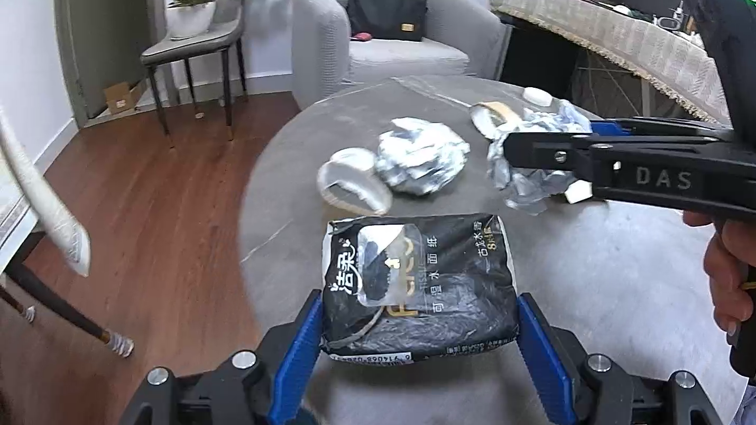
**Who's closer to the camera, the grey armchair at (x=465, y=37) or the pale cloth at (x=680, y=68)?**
The pale cloth.

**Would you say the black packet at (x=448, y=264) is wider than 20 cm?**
No.

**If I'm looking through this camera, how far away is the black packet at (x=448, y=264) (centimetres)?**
11.3 cm.

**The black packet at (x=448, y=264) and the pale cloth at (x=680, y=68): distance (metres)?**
0.984 m.

